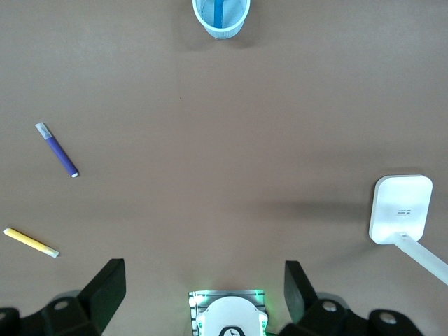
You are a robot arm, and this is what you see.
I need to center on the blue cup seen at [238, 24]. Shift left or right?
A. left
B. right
B
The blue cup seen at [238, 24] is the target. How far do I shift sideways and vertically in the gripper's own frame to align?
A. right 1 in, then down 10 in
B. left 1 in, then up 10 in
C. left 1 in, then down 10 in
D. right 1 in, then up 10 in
D
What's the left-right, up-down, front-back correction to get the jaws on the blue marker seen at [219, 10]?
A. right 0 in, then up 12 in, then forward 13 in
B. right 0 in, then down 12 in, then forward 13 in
A
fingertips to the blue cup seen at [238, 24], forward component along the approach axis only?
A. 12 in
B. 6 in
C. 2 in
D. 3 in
A
